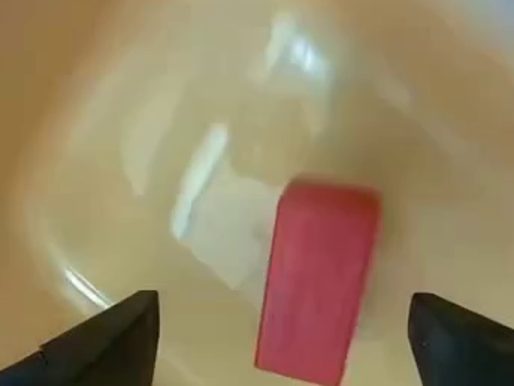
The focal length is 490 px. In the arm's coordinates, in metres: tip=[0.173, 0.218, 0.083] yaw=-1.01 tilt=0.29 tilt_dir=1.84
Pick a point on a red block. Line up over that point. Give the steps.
Red block: at (314, 280)
Where the gripper would land: (314, 257)
Error right in the picture ≈ 0.000 m
Error up in the picture ≈ -0.008 m
Picture right, in the arm's axes = (cos(yaw), sin(yaw)) = (cos(-1.01), sin(-1.01)) = (0.532, -0.847)
Picture up, in the arm's axes = (-sin(yaw), cos(yaw)) = (0.847, 0.532)
Move = error right × picture right + error up × picture up = 0.000 × (0.532, -0.847) + (-0.008) × (0.847, 0.532) = (-0.007, -0.004) m
Target = tip + move = (0.173, 0.218) + (-0.007, -0.004) = (0.166, 0.214) m
Length of the move = √((-0.007)² + (-0.004)²) = 0.008 m
Lined up before the move (within 0.02 m)? 0.008 < 0.02, so yes
